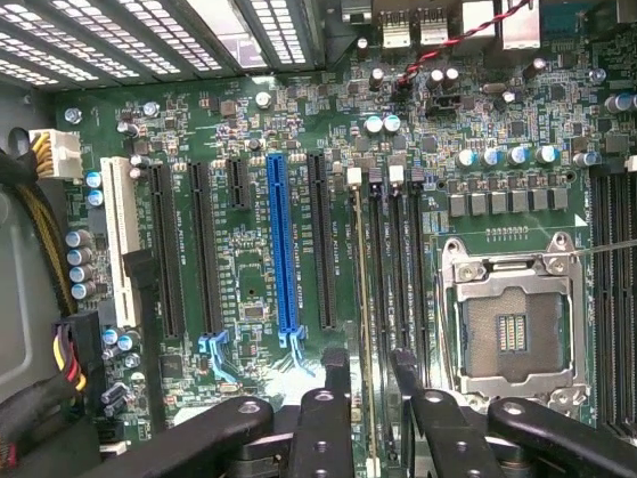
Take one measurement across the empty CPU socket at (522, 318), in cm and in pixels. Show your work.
Real size ≈ 6.7 cm
Edges: (456, 322), (583, 315)
Size in pixels = √((583 - 456)² + (322 - 315)²) = 127 px
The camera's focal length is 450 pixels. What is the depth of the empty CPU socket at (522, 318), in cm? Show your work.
Distance from the camera = focal length × real size / size in pixels = 450 × 6.7 / 127 = 23.7 cm
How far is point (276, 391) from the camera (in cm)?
24.2
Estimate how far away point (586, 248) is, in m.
0.23
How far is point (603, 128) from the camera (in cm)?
22.9
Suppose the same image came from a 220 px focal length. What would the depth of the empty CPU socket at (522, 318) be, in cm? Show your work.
Distance from the camera = focal length × real size / size in pixels = 220 × 6.7 / 127 = 11.6 cm
